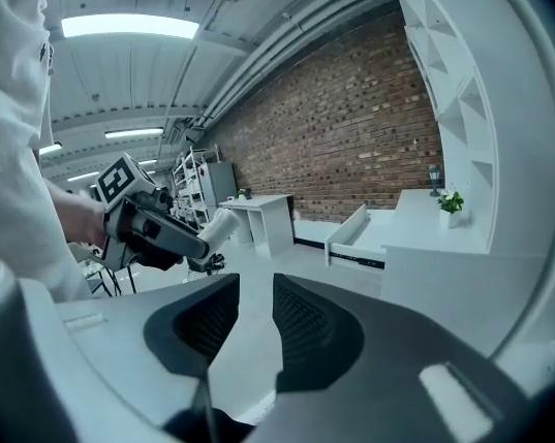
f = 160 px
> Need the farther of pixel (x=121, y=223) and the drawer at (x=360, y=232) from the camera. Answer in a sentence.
The drawer at (x=360, y=232) is further.
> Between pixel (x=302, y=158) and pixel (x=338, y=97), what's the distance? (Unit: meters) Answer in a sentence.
I get 0.82 m.
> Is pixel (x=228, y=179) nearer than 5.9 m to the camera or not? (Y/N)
Y
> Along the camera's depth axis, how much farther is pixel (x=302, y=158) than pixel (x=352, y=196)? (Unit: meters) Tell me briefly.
By about 0.26 m.
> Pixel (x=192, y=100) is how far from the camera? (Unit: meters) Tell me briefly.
Approximately 2.29 m.
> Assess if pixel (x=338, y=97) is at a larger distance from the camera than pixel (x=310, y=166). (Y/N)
N
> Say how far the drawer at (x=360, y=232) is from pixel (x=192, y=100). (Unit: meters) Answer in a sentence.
I'd say 3.58 m.
